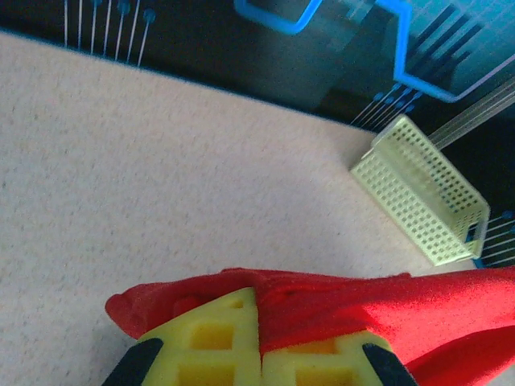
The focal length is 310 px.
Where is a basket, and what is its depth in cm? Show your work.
Pixel: (455, 237)
Opposite edges: (374, 139), (479, 254)
Size in pixels = √((479 − 374)² + (254 − 139)²) = 156 px
Actual size ≈ 29.4 cm
Distance = focal length × actual size / size in pixels = 310 × 29.4 / 156 = 58.4 cm
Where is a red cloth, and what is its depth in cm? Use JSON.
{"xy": [447, 325], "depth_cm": 8.6}
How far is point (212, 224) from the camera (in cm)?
44.9
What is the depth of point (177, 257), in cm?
40.2
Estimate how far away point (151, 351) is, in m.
0.060
